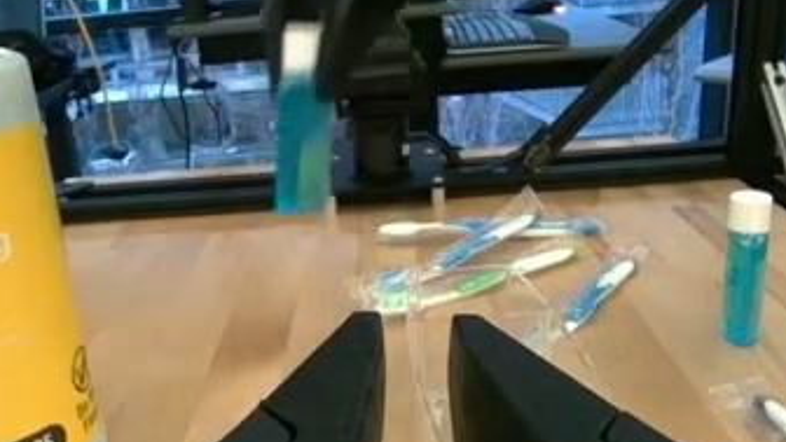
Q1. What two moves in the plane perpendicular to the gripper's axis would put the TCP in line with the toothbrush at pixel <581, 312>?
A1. Right: 0.149 m, down: 0.180 m.

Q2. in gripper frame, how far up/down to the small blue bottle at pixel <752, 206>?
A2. Down: 0.090 m.

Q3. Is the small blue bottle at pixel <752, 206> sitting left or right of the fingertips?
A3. Right.

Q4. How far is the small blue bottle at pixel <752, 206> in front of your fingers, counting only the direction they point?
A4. 0.316 m.

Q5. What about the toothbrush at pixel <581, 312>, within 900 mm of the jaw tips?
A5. Yep.

